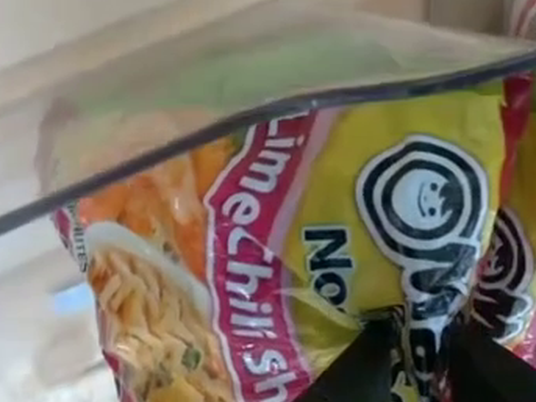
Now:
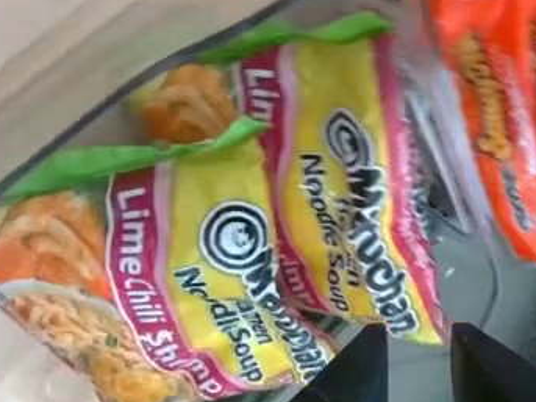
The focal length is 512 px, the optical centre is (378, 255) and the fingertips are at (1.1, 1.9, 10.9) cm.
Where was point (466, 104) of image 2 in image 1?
out of view
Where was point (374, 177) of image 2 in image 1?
[516, 307]
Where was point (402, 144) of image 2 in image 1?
out of view
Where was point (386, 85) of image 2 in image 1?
out of view
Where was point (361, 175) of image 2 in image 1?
[497, 298]
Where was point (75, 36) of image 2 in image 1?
[192, 20]
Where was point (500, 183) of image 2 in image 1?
out of view
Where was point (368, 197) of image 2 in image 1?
[497, 327]
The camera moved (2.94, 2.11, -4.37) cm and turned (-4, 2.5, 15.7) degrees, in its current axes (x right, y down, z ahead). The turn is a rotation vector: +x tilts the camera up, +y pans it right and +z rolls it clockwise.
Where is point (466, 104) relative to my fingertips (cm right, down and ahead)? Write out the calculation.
Same point in image 1: out of view, so can't triangulate
Depth by eye ≈ 16.5 cm
Right of the camera = (x - centre x) · depth / focal length = (466 - 378) · 16.5 / 512 = 2.8 cm
Down from the camera = (y - centre y) · depth / focal length = (104 - 255) · 16.5 / 512 = -4.9 cm
Offset = (right, down, depth) - fingertips = (2.8, -4.9, 16.5) - (1.1, 1.9, 10.9) = (1.7, -6.8, 5.6) cm
Between the fingers? no
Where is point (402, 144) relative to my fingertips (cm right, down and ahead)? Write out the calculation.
Same point in image 1: out of view, so can't triangulate
Depth by eye ≈ 15.1 cm
Right of the camera = (x - centre x) · depth / focal length = (402 - 378) · 15.1 / 512 = 0.7 cm
Down from the camera = (y - centre y) · depth / focal length = (144 - 255) · 15.1 / 512 = -3.3 cm
Offset = (right, down, depth) - fingertips = (0.7, -3.3, 15.1) - (1.1, 1.9, 10.9) = (-0.4, -5.2, 4.2) cm
Between the fingers? no
